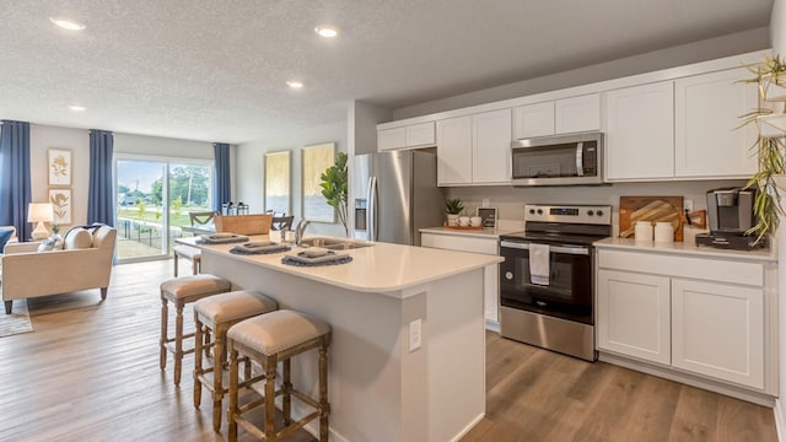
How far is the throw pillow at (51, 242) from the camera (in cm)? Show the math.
Edges: (37, 248), (62, 241)
Real size ≈ 31.7 cm
Size in the image = √((62 - 37)² + (248 - 241)²) = 26 px
Focal length ≈ 390 px
Distance = focal length × real size / size in the image = 390 × 31.7 / 26 = 475.5 cm
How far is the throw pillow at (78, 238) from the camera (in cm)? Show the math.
Edges: (64, 240), (92, 240)
Real size ≈ 34.5 cm
Size in the image = 92 - 64 = 28 px
Distance = focal length × real size / size in the image = 390 × 34.5 / 28 = 480.5 cm
